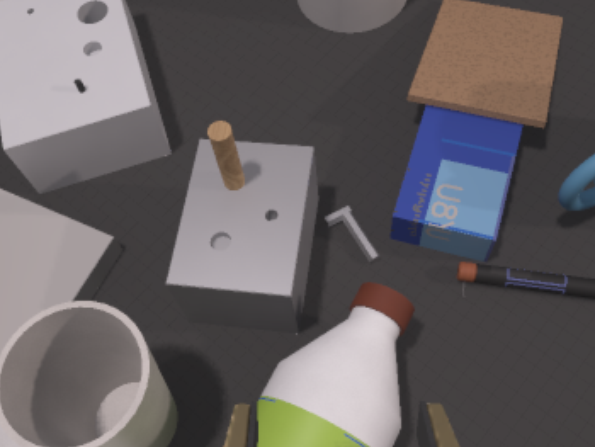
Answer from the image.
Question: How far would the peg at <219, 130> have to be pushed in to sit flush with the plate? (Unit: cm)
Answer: 4.3 centimetres.

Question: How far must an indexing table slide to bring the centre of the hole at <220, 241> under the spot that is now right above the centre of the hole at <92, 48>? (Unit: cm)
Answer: 16.2 centimetres.

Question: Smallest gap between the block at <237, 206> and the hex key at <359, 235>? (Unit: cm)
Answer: 0.5 centimetres.

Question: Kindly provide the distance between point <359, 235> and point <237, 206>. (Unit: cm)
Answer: 8.0 centimetres.

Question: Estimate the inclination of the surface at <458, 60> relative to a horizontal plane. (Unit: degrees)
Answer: 15 degrees.

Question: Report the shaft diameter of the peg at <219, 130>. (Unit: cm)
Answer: 1.1 centimetres.

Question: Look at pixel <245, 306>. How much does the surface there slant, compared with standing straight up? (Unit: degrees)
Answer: 0 degrees.

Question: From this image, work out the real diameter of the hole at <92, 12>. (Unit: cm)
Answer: 2.0 centimetres.

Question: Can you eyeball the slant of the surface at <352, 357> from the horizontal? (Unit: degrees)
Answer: 29 degrees.

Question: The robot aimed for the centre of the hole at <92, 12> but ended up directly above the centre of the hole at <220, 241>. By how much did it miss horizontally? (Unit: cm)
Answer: 19.0 centimetres.

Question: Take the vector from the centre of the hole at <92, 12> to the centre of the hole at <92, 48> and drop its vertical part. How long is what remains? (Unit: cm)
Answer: 3.0 centimetres.

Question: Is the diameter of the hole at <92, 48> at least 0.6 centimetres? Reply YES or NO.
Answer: YES.

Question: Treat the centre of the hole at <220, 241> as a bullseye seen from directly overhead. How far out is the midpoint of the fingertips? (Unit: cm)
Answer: 13.0 centimetres.

